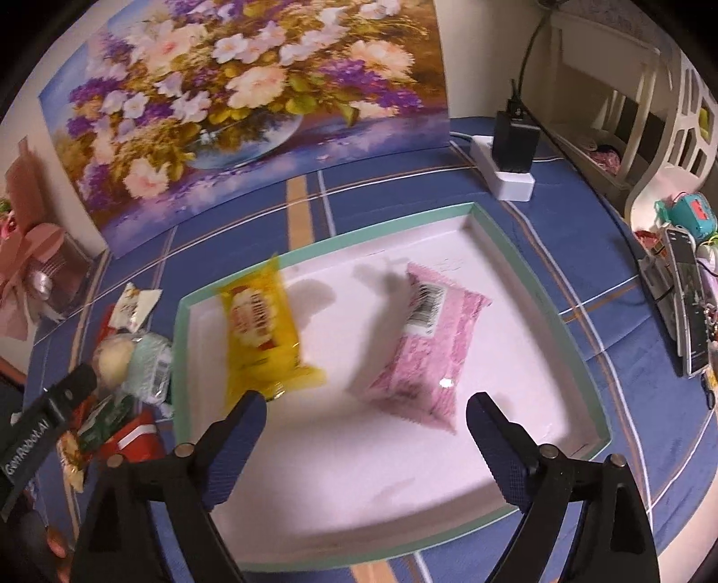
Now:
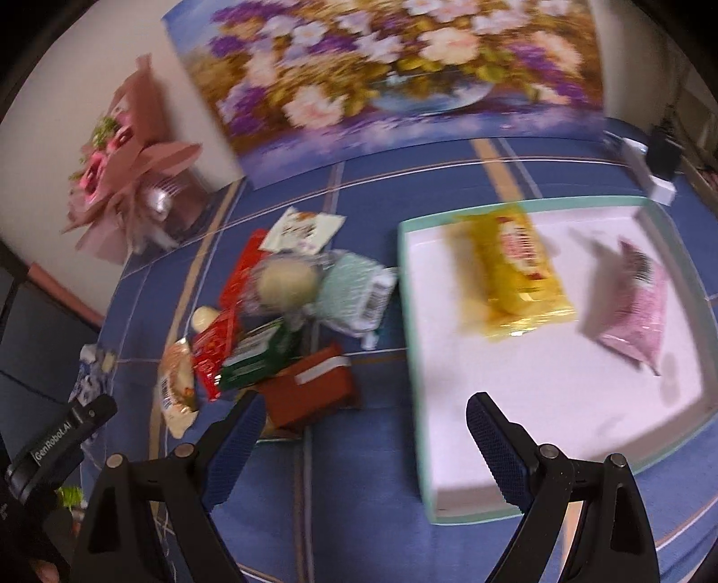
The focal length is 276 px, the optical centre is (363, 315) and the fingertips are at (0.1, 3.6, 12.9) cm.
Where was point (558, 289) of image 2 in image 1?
[292, 356]
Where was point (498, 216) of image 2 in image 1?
[235, 286]
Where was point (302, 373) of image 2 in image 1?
[121, 440]
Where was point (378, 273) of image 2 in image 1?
[162, 352]
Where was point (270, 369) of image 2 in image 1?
[100, 438]
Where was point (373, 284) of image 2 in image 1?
[158, 363]
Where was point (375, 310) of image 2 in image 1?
[160, 385]
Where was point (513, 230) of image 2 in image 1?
[248, 298]
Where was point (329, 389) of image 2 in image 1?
[136, 453]
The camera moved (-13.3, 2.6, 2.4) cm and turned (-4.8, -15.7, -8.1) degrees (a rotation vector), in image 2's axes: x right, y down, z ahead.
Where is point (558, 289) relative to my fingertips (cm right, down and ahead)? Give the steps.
Same point in image 1: (292, 356)
Lens distortion: too large to triangulate
Estimated depth ~ 15.6 cm
Right of the camera ~ 13.5 cm
Down from the camera ~ -1.8 cm
Offset = (right, down, depth) - fingertips = (13.5, -1.8, 15.6) - (0.1, 3.6, 12.9) = (13.4, -5.4, 2.7) cm
If I closed now, would that point be between the fingertips? no
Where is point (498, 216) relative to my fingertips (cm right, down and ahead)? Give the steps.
Same point in image 1: (235, 286)
Lens distortion: too large to triangulate
Estimated depth ~ 17.6 cm
Right of the camera ~ 9.9 cm
Down from the camera ~ -7.3 cm
Offset = (right, down, depth) - fingertips = (9.9, -7.3, 17.6) - (0.1, 3.6, 12.9) = (9.8, -10.9, 4.7) cm
If I closed now, would that point be between the fingertips? no
